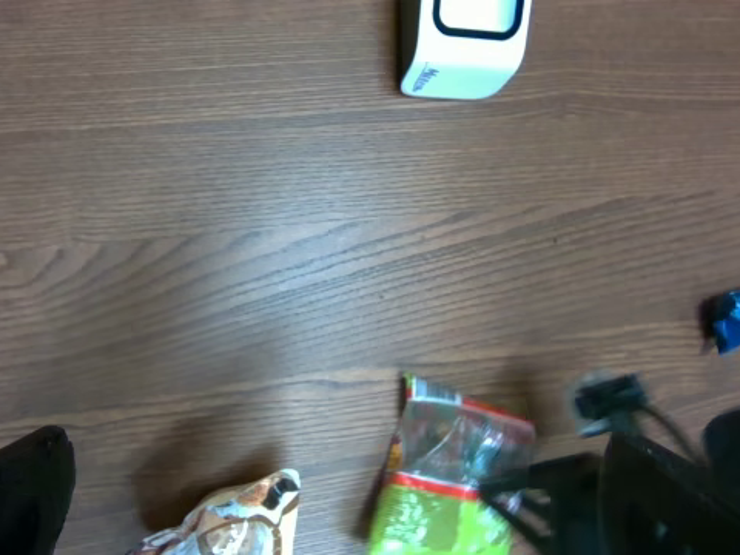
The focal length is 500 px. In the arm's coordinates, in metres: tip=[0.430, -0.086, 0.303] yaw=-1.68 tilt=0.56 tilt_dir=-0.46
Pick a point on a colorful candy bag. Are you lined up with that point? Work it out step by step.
Colorful candy bag: at (463, 441)
Going straight down, the gripper lands at: (247, 345)
Gap right in the picture ≈ 0.178 m
Gap up in the picture ≈ -0.080 m
Picture right, in the arm's axes = (cos(yaw), sin(yaw)) = (cos(-1.68), sin(-1.68)) = (-0.109, -0.994)
Picture up, in the arm's axes = (-sin(yaw), cos(yaw)) = (0.994, -0.109)
Move = gap right × picture right + gap up × picture up = 0.178 × (-0.109, -0.994) + (-0.080) × (0.994, -0.109) = (-0.099, -0.168) m
Target = tip + move = (0.430, -0.086) + (-0.099, -0.168) = (0.331, -0.254) m
Distance to move = √((-0.099)² + (-0.168)²) = 0.195 m
Lined up (within 0.02 m)? 0.195 ≥ 0.02, so no
